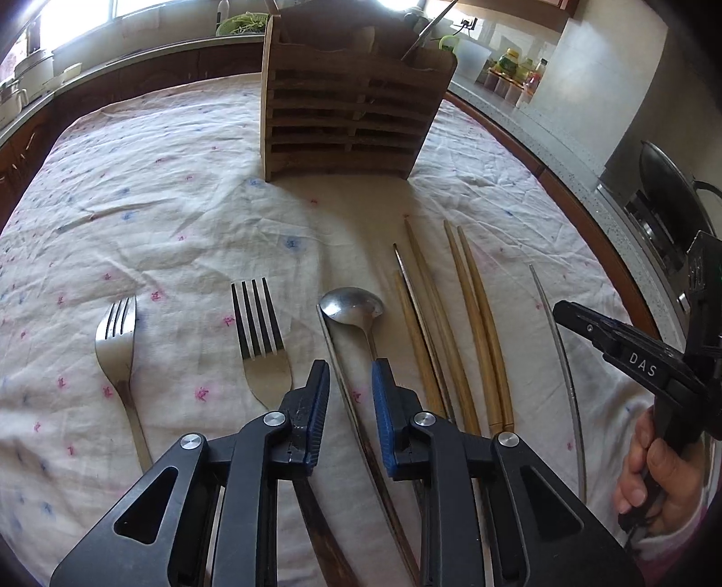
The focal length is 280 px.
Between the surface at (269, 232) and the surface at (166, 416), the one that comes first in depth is the surface at (166, 416).
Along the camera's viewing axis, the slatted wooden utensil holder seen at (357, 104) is 17.5 centimetres out.
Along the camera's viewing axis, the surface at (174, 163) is 20.3 centimetres out.
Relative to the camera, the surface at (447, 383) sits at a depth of 14.5 centimetres.
